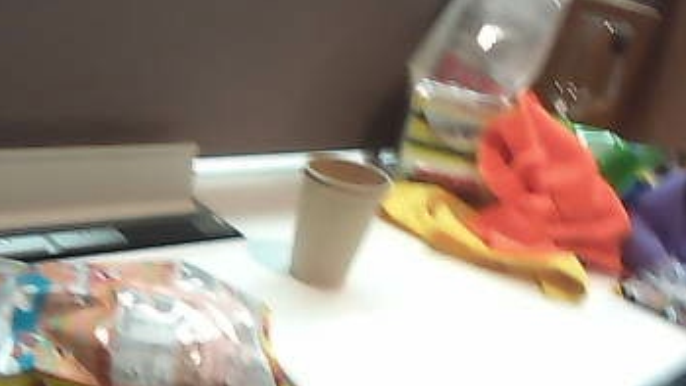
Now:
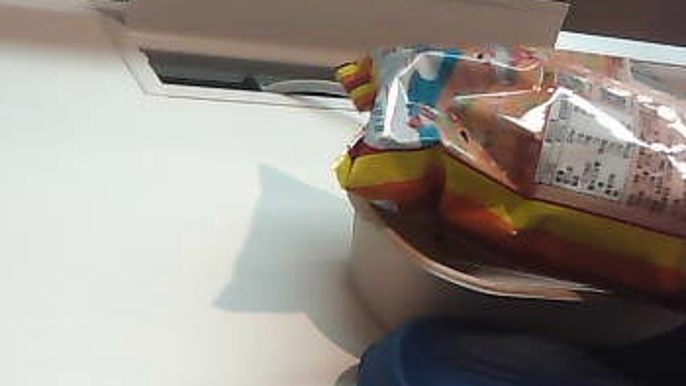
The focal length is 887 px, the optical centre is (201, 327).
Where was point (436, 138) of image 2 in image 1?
[31, 364]
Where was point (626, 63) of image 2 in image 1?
[178, 267]
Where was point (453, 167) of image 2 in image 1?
[50, 382]
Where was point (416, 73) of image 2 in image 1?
[16, 308]
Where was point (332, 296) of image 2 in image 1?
out of view
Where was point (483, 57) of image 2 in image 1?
[66, 287]
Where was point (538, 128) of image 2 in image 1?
[107, 342]
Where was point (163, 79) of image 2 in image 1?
out of view
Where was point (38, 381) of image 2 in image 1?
out of view
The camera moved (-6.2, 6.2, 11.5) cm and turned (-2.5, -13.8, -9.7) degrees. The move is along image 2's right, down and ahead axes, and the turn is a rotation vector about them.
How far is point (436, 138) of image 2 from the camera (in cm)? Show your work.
In image 1: (31, 364)
Lens distortion: small
Corrected for the turn = (31, 364) rotated by (2.5, 13.8, 9.7) degrees = (245, 314)
Parallax in x = 245 - 436 = -191 px
Pixels from centre = 245 - 201 = 44 px
Depth = (focal length × move right - pixels from centre × move ahead) / parallax = (887 × (-6.2) - 44 × 11.5) / (-191) = (-5499.4 - 506) / (-191) = -6005.4 / (-191) = 31.4 cm
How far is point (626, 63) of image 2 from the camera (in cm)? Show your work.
In image 1: (178, 267)
Lens distortion: small
Corrected for the turn = (178, 267) rotated by (2.5, 13.8, 9.7) degrees = (408, 241)
Parallax in x = 408 - 626 = -218 px
Pixels from centre = 408 - 201 = 207 px
Depth = (focal length × move right - pixels from centre × move ahead) / parallax = (887 × (-6.2) - 207 × 11.5) / (-218) = (-5499.4 - 2380.5) / (-218) = -7879.9 / (-218) = 36.1 cm
